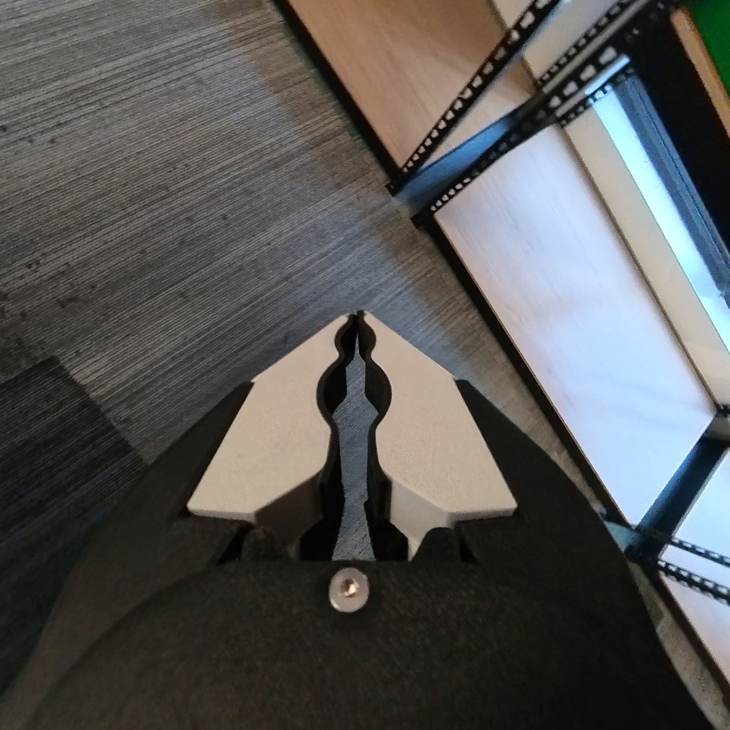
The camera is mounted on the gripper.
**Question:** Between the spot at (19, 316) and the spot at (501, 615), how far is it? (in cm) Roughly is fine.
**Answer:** 101

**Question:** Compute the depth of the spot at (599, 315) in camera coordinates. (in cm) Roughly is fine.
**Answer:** 114

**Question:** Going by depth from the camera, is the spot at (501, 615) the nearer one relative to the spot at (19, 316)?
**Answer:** Yes.

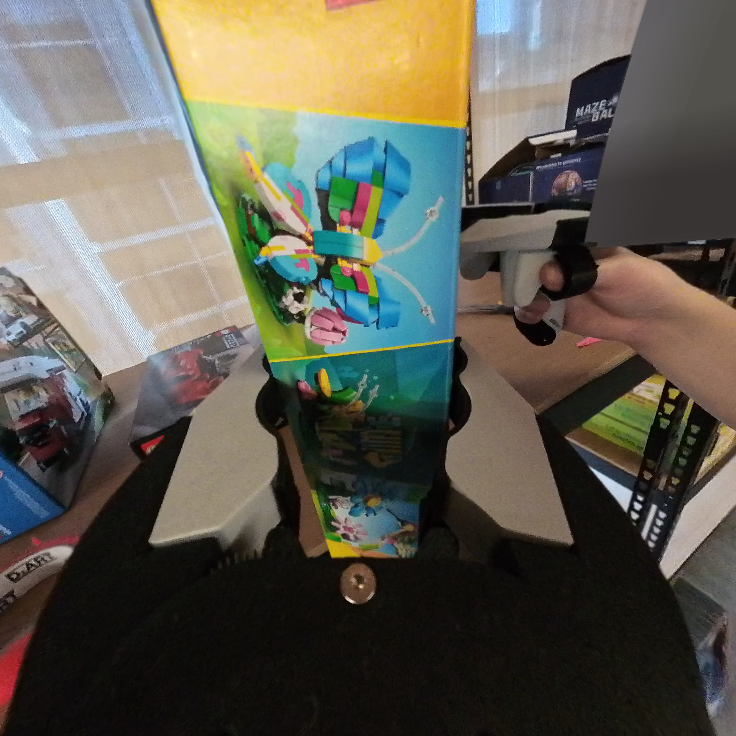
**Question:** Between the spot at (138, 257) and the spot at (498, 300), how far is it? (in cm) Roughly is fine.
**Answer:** 67

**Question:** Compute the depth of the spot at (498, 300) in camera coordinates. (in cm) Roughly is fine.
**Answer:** 53

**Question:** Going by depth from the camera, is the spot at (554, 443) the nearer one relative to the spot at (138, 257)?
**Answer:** Yes.

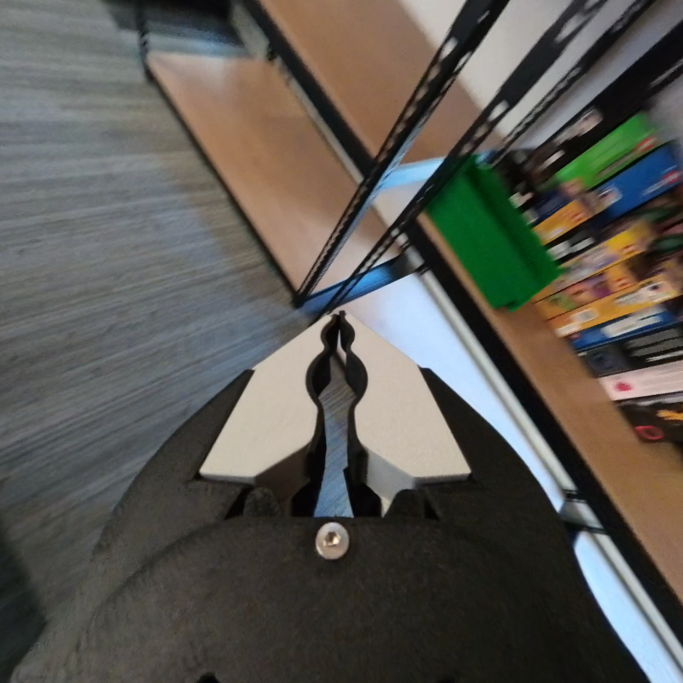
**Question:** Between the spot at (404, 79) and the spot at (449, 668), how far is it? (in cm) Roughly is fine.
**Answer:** 105

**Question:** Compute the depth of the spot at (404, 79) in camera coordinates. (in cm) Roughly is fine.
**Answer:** 76

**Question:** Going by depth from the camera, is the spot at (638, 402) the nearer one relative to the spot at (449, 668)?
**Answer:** No.

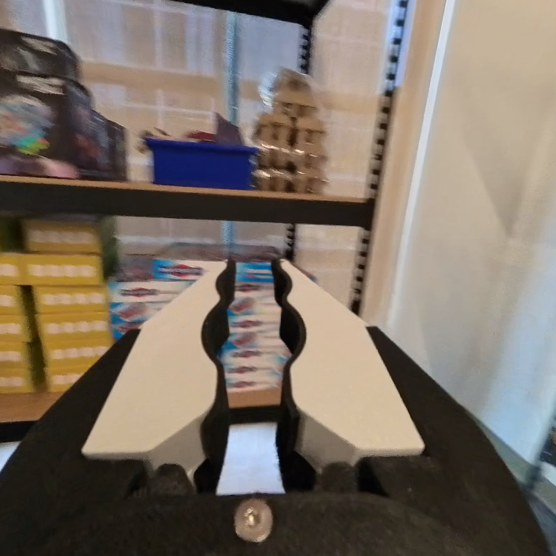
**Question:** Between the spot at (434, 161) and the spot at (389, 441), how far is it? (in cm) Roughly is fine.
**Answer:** 157

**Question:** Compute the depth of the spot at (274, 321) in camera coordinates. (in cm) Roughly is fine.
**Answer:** 83

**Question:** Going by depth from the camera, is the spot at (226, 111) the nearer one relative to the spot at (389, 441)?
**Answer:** No.

